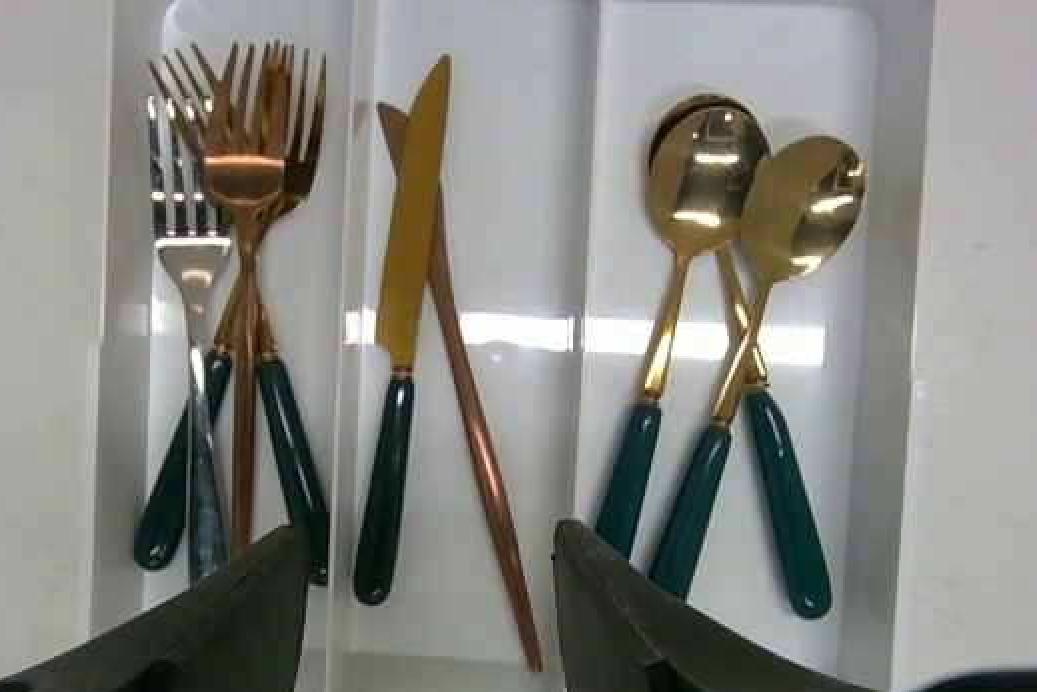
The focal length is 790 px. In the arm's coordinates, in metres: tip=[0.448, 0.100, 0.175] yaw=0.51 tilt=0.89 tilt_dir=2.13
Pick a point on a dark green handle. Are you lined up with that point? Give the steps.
Dark green handle: at (806, 577)
Where the gripper would land if lowered straight down: (465, 497)
Gap right in the image ≈ 0.119 m
Gap up in the image ≈ -0.027 m
Image right, in the arm's axes = (cos(yaw), sin(yaw)) = (cos(0.51), sin(0.51)) = (0.873, 0.488)
Image up, in the arm's axes = (-sin(yaw), cos(yaw)) = (-0.488, 0.873)
Move = gap right × image right + gap up × image up = 0.119 × (0.873, 0.488) + (-0.027) × (-0.488, 0.873) = (0.117, 0.035) m
Target = tip + move = (0.448, 0.100) + (0.117, 0.035) = (0.565, 0.135) m
Distance to move = √(0.117² + 0.035²) = 0.122 m
Lined up (within 0.02 m)? 0.122 ≥ 0.02, so no
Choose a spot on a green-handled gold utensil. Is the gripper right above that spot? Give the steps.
Green-handled gold utensil: at (806, 193)
Where the gripper would land if lowered straight down: (465, 497)
Gap right in the image ≈ 0.111 m
Gap up in the image ≈ 0.098 m
Image right, in the arm's axes = (cos(yaw), sin(yaw)) = (cos(0.51), sin(0.51)) = (0.873, 0.488)
Image up, in the arm's axes = (-sin(yaw), cos(yaw)) = (-0.488, 0.873)
Move = gap right × image right + gap up × image up = 0.111 × (0.873, 0.488) + 0.098 × (-0.488, 0.873) = (0.049, 0.140) m
Target = tip + move = (0.448, 0.100) + (0.049, 0.140) = (0.497, 0.240) m
Distance to move = √(0.049² + 0.140²) = 0.148 m
Lined up (within 0.02 m)? 0.148 ≥ 0.02, so no
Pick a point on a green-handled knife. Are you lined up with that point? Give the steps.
Green-handled knife: at (402, 287)
Where the gripper would land if lowered straight down: (465, 497)
Gap right in the image ≈ -0.022 m
Gap up in the image ≈ 0.076 m
Image right, in the arm's axes = (cos(yaw), sin(yaw)) = (cos(0.51), sin(0.51)) = (0.873, 0.488)
Image up, in the arm's axes = (-sin(yaw), cos(yaw)) = (-0.488, 0.873)
Move = gap right × image right + gap up × image up = -0.022 × (0.873, 0.488) + 0.076 × (-0.488, 0.873) = (-0.056, 0.056) m
Target = tip + move = (0.448, 0.100) + (-0.056, 0.056) = (0.392, 0.156) m
Distance to move = √((-0.056)² + 0.056²) = 0.079 m
Lined up (within 0.02 m)? 0.079 ≥ 0.02, so no
